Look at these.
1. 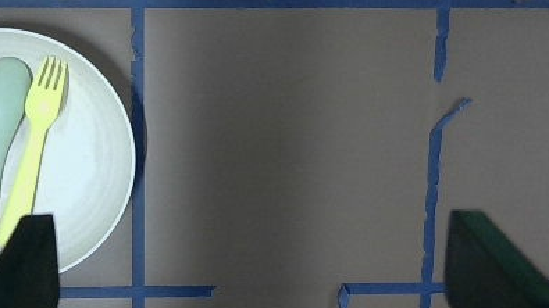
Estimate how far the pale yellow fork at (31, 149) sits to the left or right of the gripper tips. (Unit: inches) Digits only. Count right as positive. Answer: -5.8
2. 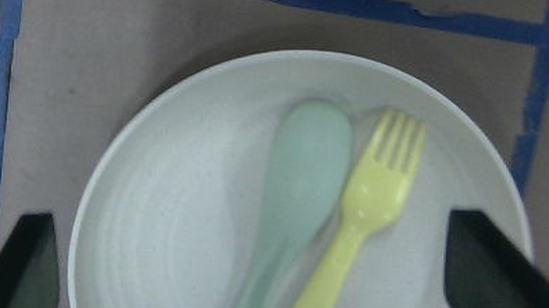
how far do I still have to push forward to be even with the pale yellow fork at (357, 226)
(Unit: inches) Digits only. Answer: 4.4
